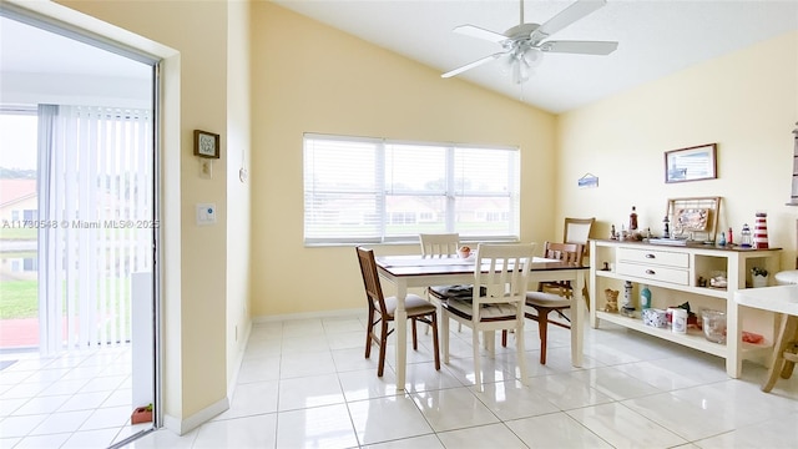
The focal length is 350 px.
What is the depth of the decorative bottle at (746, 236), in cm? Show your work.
Edge pixels: (746, 223), (746, 247)
Physical size ≈ 18.8 cm
Apparent size = 247 - 223 = 24 px
Depth = focal length × physical size / apparent size = 350 × 18.8 / 24 = 274.2 cm
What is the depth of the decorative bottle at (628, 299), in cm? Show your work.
Edge pixels: (628, 280), (628, 314)
Physical size ≈ 34.2 cm
Apparent size = 314 - 280 = 34 px
Depth = focal length × physical size / apparent size = 350 × 34.2 / 34 = 352.1 cm
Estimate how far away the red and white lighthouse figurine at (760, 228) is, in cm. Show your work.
Edge pixels: (759, 212), (761, 249)
Physical size ≈ 27.2 cm
Apparent size = √((761 - 759)² + (249 - 212)²) = 37 px
Depth = focal length × physical size / apparent size = 350 × 27.2 / 37 = 257.3 cm
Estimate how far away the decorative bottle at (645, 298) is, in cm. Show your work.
Edge pixels: (645, 284), (645, 309)
Physical size ≈ 23.4 cm
Apparent size = 309 - 284 = 25 px
Depth = focal length × physical size / apparent size = 350 × 23.4 / 25 = 327.6 cm
